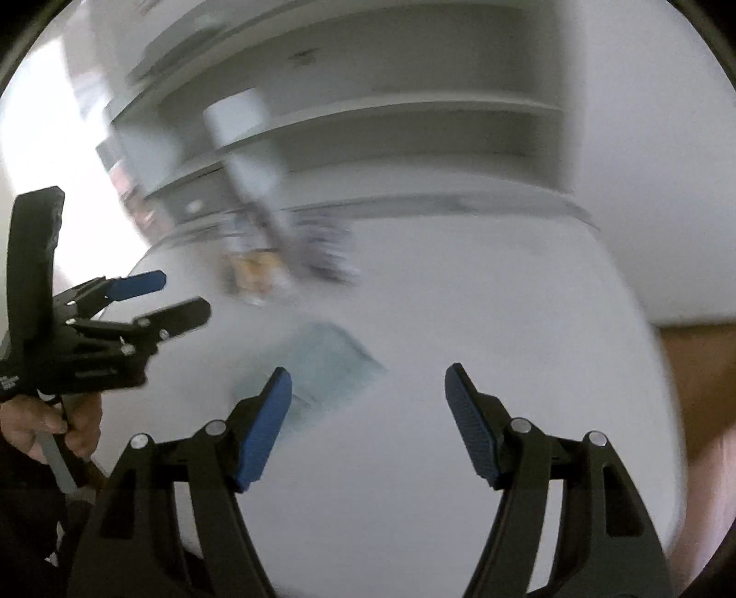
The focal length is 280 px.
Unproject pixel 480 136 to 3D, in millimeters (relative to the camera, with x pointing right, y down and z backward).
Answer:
(187, -281, -395)

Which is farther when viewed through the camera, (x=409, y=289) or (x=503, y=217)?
(x=503, y=217)

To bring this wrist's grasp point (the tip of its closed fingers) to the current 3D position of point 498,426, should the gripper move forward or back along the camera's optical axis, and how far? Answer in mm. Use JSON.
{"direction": "back", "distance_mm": 57}

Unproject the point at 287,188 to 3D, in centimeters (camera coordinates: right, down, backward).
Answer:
(-14.5, -19.9, -45.0)

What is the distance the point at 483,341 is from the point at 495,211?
179 millimetres

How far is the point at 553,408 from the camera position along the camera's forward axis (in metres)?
0.150

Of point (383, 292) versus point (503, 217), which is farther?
point (503, 217)

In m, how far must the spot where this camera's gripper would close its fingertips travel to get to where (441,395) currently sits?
0.070

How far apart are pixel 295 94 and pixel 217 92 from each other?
17.2 cm

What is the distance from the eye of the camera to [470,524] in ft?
0.383

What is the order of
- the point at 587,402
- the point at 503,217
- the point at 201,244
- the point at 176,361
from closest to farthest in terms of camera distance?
the point at 587,402
the point at 176,361
the point at 503,217
the point at 201,244

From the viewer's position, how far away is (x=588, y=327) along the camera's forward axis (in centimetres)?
17.9

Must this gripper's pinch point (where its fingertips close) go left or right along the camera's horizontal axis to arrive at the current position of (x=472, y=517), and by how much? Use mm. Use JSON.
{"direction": "right", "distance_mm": 58}

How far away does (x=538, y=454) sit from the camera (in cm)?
5.7

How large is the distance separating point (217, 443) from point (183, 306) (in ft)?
0.334

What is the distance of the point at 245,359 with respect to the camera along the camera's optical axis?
0.225m

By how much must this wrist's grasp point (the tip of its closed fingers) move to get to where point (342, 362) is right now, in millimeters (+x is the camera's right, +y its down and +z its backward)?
(-22, 9, -77)

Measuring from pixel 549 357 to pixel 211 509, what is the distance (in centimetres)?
21.1

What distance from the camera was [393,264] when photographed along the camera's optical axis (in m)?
0.267

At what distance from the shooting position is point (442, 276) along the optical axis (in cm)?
24.4

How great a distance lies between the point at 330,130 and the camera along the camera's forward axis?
17.06 inches

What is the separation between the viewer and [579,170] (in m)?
0.271

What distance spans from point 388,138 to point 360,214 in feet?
0.668

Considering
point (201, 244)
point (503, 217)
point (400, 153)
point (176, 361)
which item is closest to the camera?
point (176, 361)

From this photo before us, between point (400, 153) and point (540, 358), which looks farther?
point (400, 153)

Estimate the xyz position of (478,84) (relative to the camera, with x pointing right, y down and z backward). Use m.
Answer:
(0.171, -0.343, -0.322)

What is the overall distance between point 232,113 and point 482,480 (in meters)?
0.538
